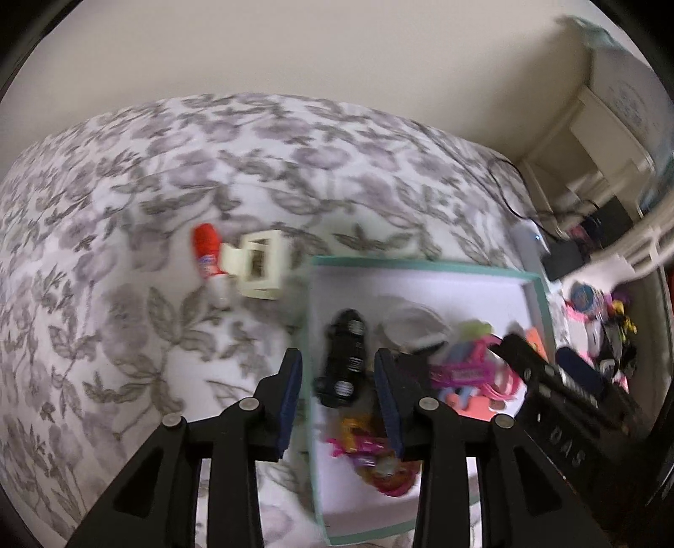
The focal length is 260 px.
Which half, top or bottom, does the red-capped bottle near (207, 257) occupy after the frame is given a three-quarter turn clockwise?
A) top B) bottom
B) bottom
After mirroring the image top-to-bottom, which would appear higher, the black toy car or the cream hair clip?
A) the cream hair clip B) the black toy car
B) the black toy car
Is the black toy car the wrong answer to 'which is more to the right in this image, the black toy car or the red-capped bottle near (207, 257)?'
A) no B) yes
A) no
If you slide a card upward over the picture from the bottom, which of the black toy car or the red-capped bottle near (207, 257) disappears sooner?
A) the black toy car B) the red-capped bottle
A) the black toy car
